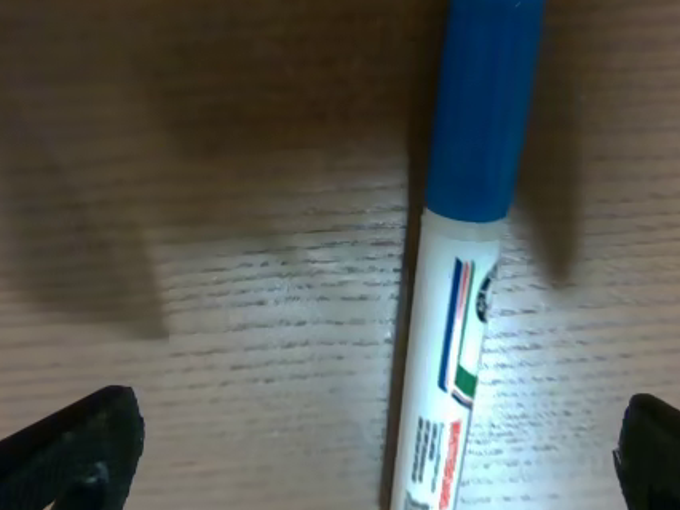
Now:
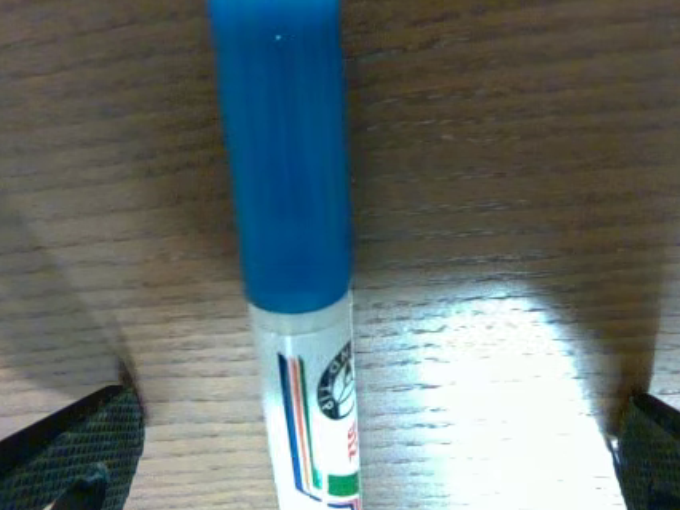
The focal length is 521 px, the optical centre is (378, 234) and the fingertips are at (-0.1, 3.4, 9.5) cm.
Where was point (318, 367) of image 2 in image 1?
[482, 272]
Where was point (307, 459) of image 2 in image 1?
[455, 358]
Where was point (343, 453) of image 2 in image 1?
[477, 355]
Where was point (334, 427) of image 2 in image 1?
[479, 329]
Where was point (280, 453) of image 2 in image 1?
[433, 352]
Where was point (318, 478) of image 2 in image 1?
[459, 377]
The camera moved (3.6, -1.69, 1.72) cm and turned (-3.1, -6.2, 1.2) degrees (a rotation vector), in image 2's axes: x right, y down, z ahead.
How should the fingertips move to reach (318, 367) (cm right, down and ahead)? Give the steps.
Match in image 1: (482, 272)
Lens distortion: small
Without the rotation = (482, 272) rotated by (3.1, 6.2, -1.2) degrees = (542, 242)
Shift in x = 542 - 318 = 224 px
Pixels from centre = 542 - 378 = 164 px
Depth = (focal length * move right - pixels from centre * move ahead) / shift = (521 * 3.6 - 164 * 1.72) / 224 = (1875.6 - 282.08) / 224 = 1593.52 / 224 = 7.1 cm
Right of the camera = (x - centre x) * depth / focal length = (318 - 378) * 7.1 / 521 = -0.8 cm
Down from the camera = (y - centre y) * depth / focal length = (367 - 234) * 7.1 / 521 = 1.8 cm
Offset = (right, down, depth) - fingertips = (-0.8, 1.8, 7.1) - (-0.1, 3.4, 9.5) = (-0.7, -1.6, -2.4) cm
Is that point where the fingertips would close? no
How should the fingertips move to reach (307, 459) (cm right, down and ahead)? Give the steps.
Match in image 1: (455, 358)
Lens distortion: small
Without the rotation = (455, 358) rotated by (3.1, 6.2, -1.2) degrees = (515, 329)
Shift in x = 515 - 307 = 208 px
Pixels from centre = 515 - 378 = 137 px
Depth = (focal length * move right - pixels from centre * move ahead) / shift = (521 * 3.6 - 137 * 1.72) / 208 = (1875.6 - 235.64) / 208 = 1639.96 / 208 = 7.9 cm
Right of the camera = (x - centre x) * depth / focal length = (307 - 378) * 7.9 / 521 = -1.1 cm
Down from the camera = (y - centre y) * depth / focal length = (459 - 234) * 7.9 / 521 = 3.4 cm
Offset = (right, down, depth) - fingertips = (-1.1, 3.4, 7.9) - (-0.1, 3.4, 9.5) = (-1.0, 0.0, -1.6) cm
Is that point where the fingertips would close? yes
